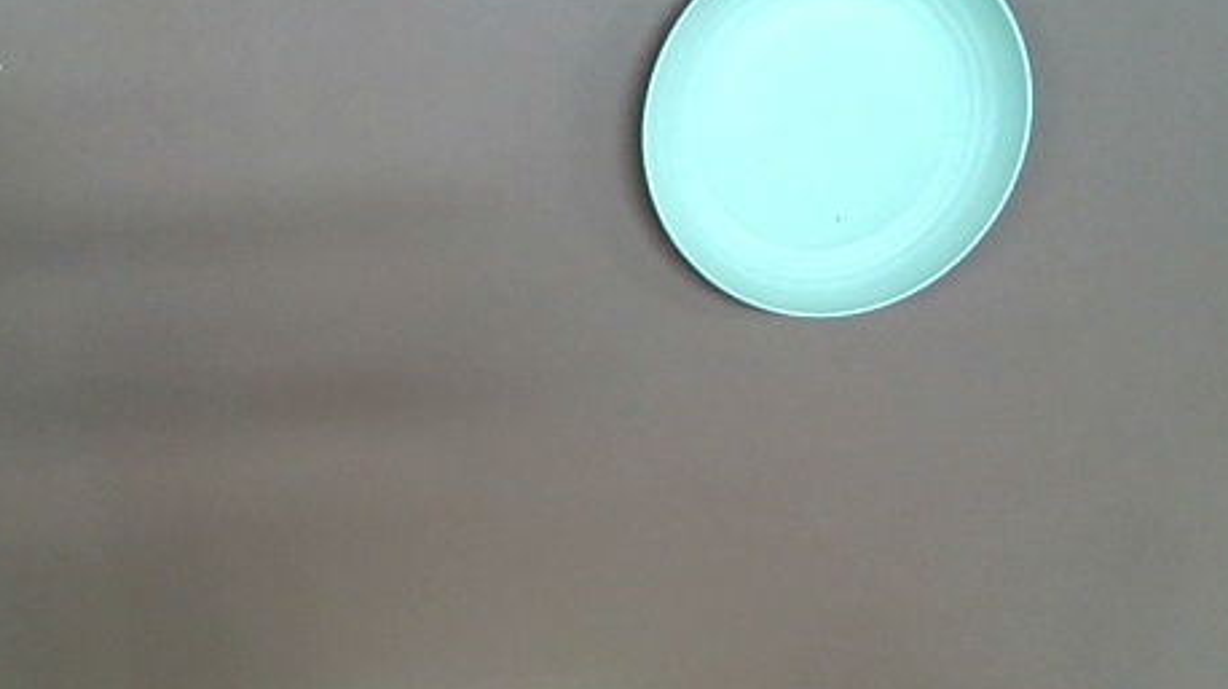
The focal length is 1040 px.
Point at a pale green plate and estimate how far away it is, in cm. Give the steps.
Position in the image: (837, 116)
Opposite edges: (644, 117), (1030, 117)
Size in the image = 1030 - 644 = 386 px
Actual size ≈ 22.5 cm
Depth = focal length × actual size / size in the image = 1040 × 22.5 / 386 = 60.6 cm
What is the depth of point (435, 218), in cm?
63.5
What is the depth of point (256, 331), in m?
0.656
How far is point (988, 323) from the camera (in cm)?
65.6
